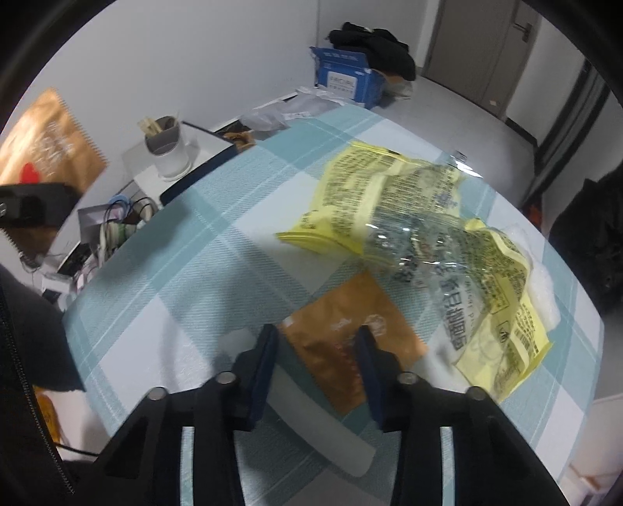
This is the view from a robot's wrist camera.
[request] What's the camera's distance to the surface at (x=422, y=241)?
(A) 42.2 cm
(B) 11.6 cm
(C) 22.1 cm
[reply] (B) 11.6 cm
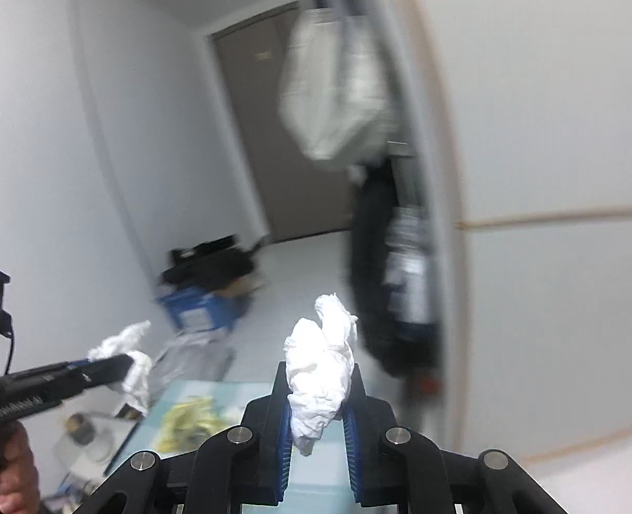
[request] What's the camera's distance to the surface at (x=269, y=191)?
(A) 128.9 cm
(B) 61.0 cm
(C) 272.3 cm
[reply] (C) 272.3 cm
